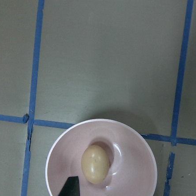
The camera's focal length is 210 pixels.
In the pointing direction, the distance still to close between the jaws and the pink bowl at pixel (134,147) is 0.15 m.
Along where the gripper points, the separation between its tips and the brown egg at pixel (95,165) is 0.13 m.
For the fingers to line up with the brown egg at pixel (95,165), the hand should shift 0.05 m left.
